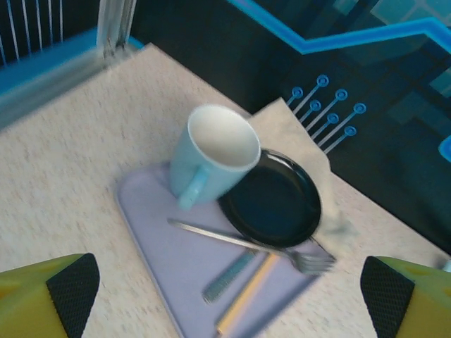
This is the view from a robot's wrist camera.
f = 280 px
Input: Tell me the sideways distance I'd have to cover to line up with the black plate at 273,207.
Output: right: 59 millimeters
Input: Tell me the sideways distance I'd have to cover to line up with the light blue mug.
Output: left: 13 millimeters
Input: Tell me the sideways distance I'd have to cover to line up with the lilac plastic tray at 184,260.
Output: left: 49 millimeters
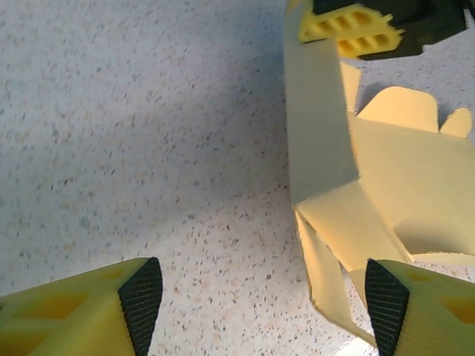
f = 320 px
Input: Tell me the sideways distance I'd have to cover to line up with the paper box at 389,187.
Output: right: 110 millimeters
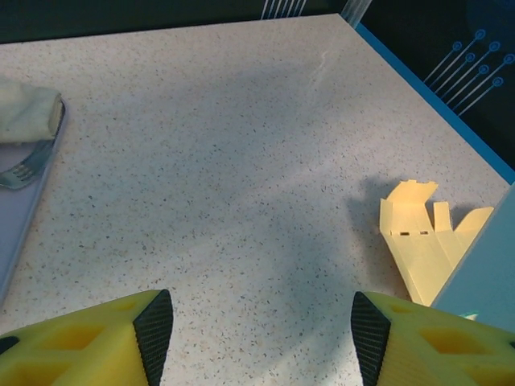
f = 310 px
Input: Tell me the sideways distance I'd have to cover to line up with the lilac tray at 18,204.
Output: left: 247 millimeters
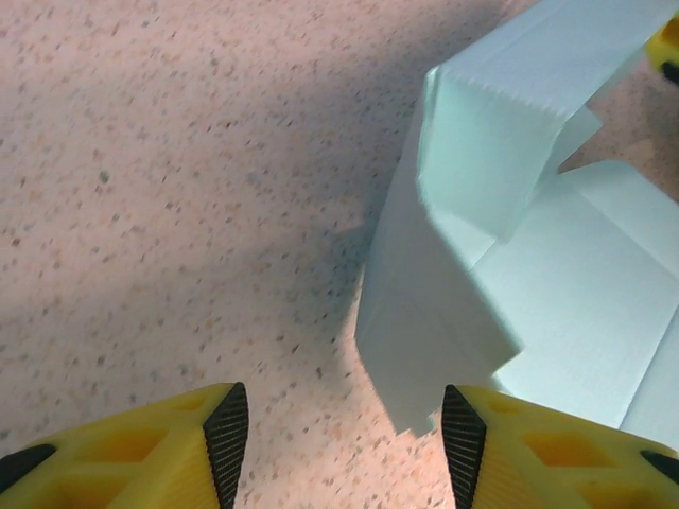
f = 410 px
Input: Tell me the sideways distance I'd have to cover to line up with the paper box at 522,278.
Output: right: 95 millimeters
